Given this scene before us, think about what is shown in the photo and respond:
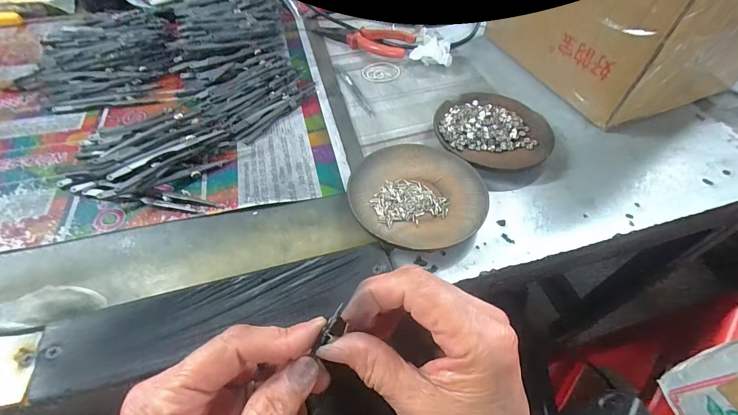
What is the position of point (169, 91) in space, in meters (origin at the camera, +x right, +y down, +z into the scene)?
(-0.228, -0.132, 0.392)

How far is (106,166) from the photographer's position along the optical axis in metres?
0.294

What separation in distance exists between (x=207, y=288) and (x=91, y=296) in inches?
3.20

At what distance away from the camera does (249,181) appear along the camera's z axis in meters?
0.311

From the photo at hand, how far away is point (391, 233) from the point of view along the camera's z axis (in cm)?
27.2

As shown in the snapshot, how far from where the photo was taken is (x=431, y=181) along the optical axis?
0.314 metres

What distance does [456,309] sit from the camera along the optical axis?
146mm

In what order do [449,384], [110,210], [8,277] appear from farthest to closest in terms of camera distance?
[110,210], [8,277], [449,384]

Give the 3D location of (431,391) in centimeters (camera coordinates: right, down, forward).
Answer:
(2.7, 8.0, 15.0)

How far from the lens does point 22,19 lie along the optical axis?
474 millimetres

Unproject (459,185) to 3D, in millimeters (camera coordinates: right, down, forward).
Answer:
(80, -19, 306)

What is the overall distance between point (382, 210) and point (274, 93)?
19.5 cm

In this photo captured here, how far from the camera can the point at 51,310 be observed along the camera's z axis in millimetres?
229

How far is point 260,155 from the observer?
33.3 cm

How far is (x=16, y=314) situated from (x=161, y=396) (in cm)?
17.4

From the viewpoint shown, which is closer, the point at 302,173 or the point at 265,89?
the point at 302,173

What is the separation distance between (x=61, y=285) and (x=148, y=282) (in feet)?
0.181

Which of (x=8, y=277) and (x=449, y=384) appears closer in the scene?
(x=449, y=384)

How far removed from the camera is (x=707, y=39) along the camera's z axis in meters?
0.316

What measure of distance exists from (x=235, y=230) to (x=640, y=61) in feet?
1.288

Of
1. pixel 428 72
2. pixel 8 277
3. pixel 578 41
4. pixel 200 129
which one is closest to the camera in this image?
pixel 8 277

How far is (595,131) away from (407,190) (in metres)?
0.232

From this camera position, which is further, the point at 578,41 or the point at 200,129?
the point at 578,41
